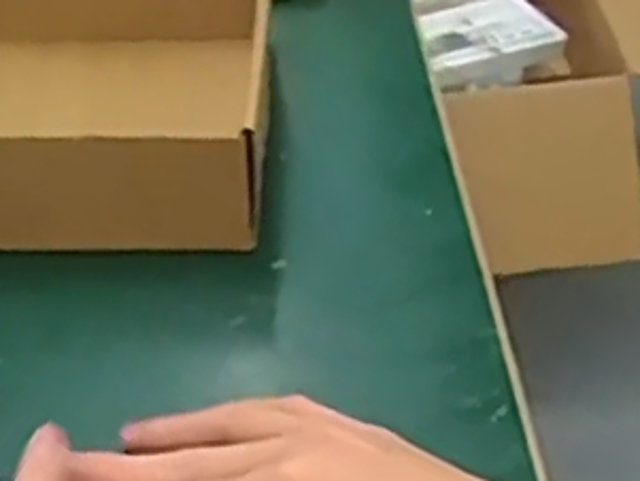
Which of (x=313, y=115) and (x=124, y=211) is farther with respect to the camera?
(x=313, y=115)

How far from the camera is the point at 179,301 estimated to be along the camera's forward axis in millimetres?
549

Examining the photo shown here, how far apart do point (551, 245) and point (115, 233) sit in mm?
977

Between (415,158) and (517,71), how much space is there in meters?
0.830

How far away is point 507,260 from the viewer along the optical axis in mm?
1459

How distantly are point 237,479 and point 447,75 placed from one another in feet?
3.391

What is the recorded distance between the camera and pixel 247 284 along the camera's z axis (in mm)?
559

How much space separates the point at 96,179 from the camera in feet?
1.784

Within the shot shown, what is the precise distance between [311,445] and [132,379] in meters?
0.140

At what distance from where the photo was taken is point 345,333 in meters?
0.548

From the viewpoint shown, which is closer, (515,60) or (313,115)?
(313,115)

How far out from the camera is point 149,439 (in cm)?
46.8

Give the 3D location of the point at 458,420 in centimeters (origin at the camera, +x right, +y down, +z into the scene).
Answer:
(5.9, 7.7, 51.5)

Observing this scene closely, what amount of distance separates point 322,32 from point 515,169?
0.703 meters

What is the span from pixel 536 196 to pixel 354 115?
808 mm

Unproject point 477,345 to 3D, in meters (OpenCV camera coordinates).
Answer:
(0.069, 0.046, 0.530)

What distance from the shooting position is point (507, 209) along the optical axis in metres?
1.423

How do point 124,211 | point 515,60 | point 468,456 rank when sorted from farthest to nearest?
point 515,60 > point 124,211 > point 468,456

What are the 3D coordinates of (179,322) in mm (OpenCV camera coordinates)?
(-64, 37, 544)

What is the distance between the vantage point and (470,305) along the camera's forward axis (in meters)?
0.546

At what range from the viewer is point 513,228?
4.733 feet

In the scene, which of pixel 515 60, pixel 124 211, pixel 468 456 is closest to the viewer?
pixel 468 456

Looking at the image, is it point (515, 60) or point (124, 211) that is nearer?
point (124, 211)
